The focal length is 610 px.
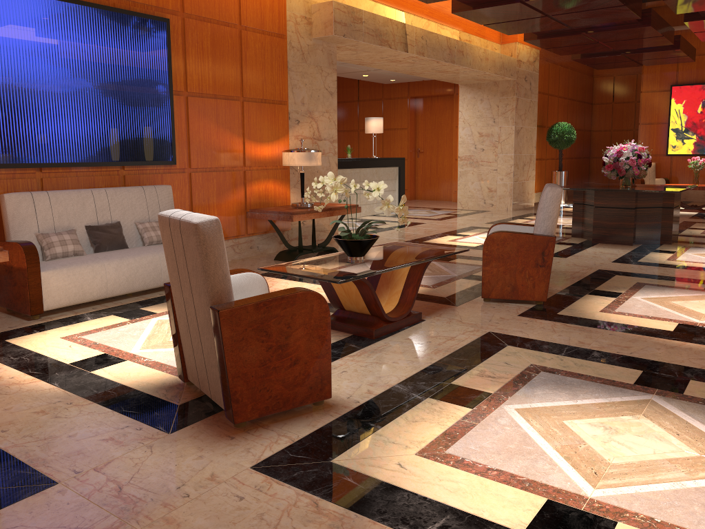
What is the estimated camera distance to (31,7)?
5.04m

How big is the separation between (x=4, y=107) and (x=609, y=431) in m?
4.93

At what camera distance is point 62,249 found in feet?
16.2

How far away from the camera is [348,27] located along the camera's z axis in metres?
8.03

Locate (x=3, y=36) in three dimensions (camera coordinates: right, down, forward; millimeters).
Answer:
(-2793, -1627, 4887)

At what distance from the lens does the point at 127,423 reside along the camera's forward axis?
282cm

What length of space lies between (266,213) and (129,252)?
1.86 metres

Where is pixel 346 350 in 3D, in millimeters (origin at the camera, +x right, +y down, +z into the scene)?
(-37, 696, 3856)

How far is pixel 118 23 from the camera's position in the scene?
18.6 ft

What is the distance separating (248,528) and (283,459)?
47 cm

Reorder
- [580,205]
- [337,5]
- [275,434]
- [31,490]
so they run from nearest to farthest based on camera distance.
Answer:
[31,490], [275,434], [337,5], [580,205]

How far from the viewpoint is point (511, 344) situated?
3.95 m

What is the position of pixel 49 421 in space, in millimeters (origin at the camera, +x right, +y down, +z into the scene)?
(-1415, 848, 2846)

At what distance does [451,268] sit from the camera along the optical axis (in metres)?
6.54

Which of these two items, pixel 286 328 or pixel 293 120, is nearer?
pixel 286 328

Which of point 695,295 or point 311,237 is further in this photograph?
point 311,237

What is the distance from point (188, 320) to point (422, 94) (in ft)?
44.1

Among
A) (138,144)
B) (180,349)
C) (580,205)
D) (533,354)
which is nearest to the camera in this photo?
(180,349)

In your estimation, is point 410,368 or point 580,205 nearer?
point 410,368

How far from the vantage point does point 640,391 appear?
10.4 feet

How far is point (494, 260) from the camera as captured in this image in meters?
4.97

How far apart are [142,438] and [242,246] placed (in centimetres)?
471

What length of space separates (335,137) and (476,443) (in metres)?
6.45
